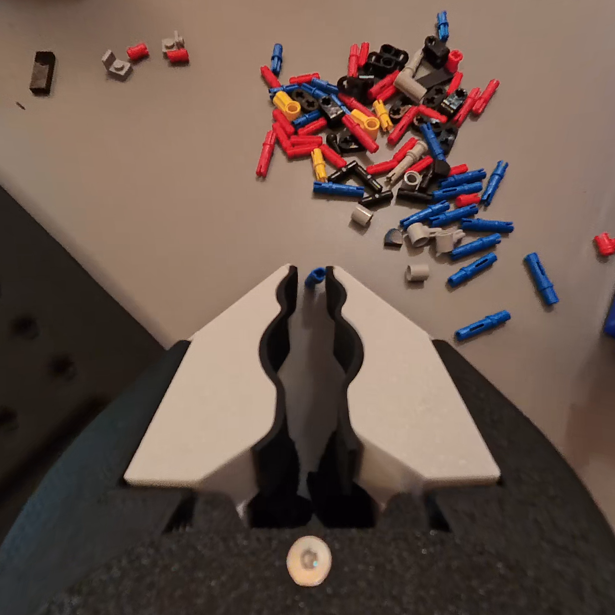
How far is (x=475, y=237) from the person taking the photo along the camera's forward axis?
6.62 inches

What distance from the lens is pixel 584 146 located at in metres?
0.182

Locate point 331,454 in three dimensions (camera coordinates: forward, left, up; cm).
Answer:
(14.2, -0.9, -5.7)

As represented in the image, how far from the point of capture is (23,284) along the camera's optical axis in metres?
0.140

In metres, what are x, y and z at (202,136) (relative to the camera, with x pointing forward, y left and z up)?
(0.182, 0.051, 0.084)

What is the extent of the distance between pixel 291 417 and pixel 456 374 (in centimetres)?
7.9

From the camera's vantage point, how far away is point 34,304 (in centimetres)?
13.8

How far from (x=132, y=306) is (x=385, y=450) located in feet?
0.425

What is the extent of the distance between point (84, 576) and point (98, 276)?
13.4cm

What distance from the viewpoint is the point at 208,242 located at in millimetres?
167

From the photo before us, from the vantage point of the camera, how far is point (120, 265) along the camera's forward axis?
0.163 metres

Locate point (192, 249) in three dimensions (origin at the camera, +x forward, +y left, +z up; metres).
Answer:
(0.166, 0.051, 0.026)

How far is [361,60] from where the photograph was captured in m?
0.192

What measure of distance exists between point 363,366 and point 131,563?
2.21 inches

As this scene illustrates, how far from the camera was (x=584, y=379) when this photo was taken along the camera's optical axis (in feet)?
0.494

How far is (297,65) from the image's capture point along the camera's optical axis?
0.640 ft
